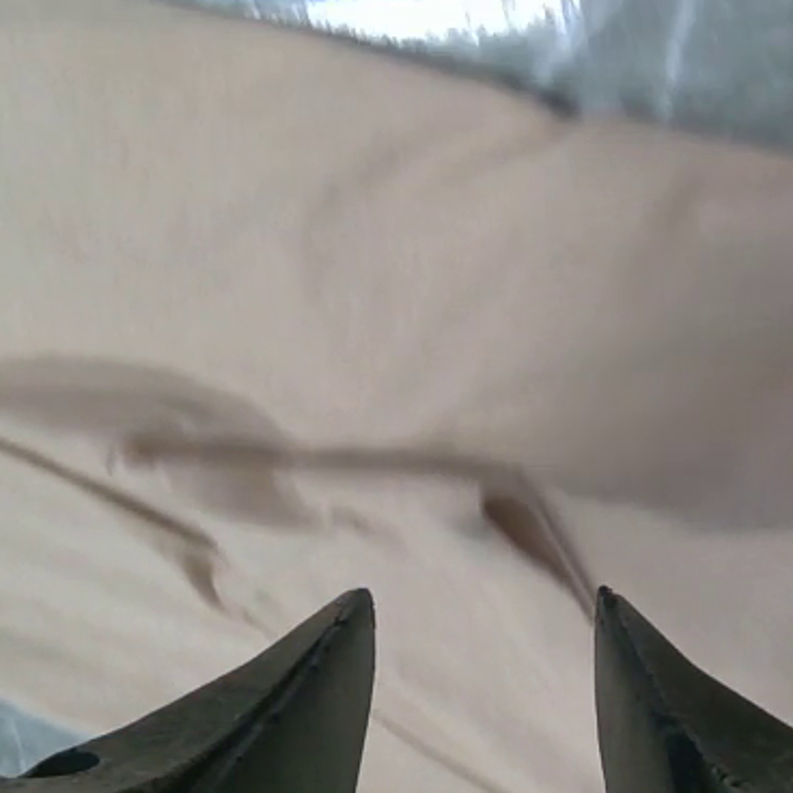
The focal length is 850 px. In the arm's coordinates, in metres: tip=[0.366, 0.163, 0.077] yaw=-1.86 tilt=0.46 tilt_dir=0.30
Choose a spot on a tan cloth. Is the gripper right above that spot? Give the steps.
Tan cloth: pixel (141, 253)
Going straight down, the gripper lands at: (561, 461)
Gap right in the image: about -0.101 m
Gap up in the image: about 0.045 m
Image right, in the arm's axes = (cos(yaw), sin(yaw)) = (cos(-1.86), sin(-1.86)) = (-0.285, -0.958)
Image up, in the arm's axes = (-sin(yaw), cos(yaw)) = (0.958, -0.285)
Move = gap right * image right + gap up * image up = -0.101 * (-0.285, -0.958) + 0.045 * (0.958, -0.285) = (0.072, 0.084) m
New position = tip + move = (0.366, 0.163) + (0.072, 0.084) = (0.438, 0.247) m
Length of the move = sqrt(0.072^2 + 0.084^2) = 0.111 m
Lined up (within 0.02 m)? 0.111 >= 0.02, so no
